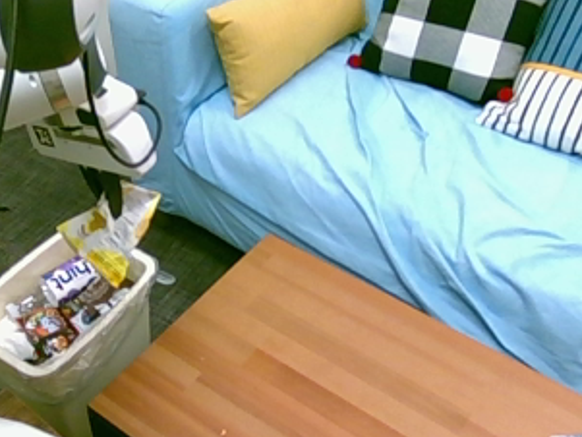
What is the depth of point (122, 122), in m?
0.904
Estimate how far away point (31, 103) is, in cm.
79.0
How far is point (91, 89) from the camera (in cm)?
79.9
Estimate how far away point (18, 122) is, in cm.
80.8
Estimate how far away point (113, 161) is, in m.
0.946
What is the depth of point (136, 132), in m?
0.908
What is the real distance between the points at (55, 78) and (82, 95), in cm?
3.6
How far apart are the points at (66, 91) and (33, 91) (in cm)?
3.4
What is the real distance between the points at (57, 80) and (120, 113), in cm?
12.2
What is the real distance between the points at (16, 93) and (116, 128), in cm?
15.0
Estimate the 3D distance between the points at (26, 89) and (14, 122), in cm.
4.3
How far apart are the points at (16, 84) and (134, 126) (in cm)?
17.3
